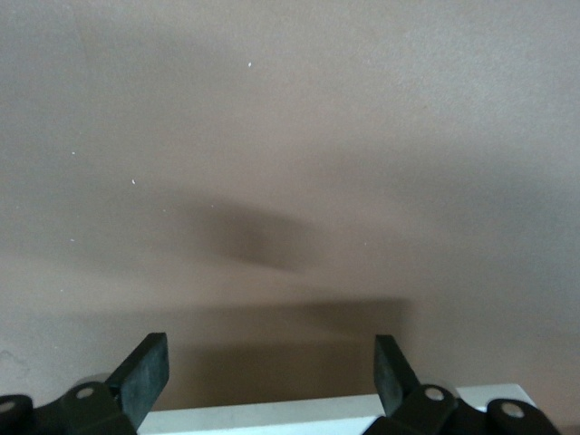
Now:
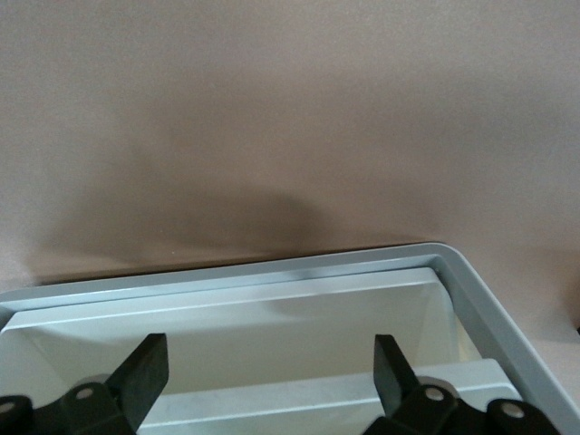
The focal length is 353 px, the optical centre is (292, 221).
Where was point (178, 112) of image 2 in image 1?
[261, 335]
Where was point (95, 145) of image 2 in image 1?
[203, 351]
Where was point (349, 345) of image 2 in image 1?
out of view
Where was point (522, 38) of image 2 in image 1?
[477, 300]
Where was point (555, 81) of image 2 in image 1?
[501, 320]
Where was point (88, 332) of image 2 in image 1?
out of view
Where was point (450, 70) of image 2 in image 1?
[435, 315]
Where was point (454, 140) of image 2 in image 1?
[440, 350]
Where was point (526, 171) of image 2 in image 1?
[491, 367]
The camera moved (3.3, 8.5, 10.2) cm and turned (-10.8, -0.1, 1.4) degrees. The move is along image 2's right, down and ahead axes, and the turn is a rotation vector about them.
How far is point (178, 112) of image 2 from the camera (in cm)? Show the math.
Match in image 1: (261, 335)
Lens distortion: small
Corrected for the turn = (261, 335) rotated by (10.8, 0.1, -1.4) degrees = (265, 266)
Shift in y = 266 − 112 = 154 px
Pixels from centre = 266 − 221 = 45 px
Depth = (focal length × move down − pixels from centre × move ahead) / shift = (353 × 8.5 − 45 × 10.2) / 154 = (3000.5 − 459) / 154 = 2541.5 / 154 = 16.5 cm
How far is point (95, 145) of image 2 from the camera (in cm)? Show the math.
Match in image 1: (203, 351)
Lens distortion: small
Corrected for the turn = (203, 351) rotated by (10.8, 0.1, -1.4) degrees = (210, 281)
Shift in y = 281 − 145 = 136 px
Pixels from centre = 281 − 221 = 60 px
Depth = (focal length × move down − pixels from centre × move ahead) / shift = (353 × 8.5 − 60 × 10.2) / 136 = (3000.5 − 612) / 136 = 2388.5 / 136 = 17.6 cm
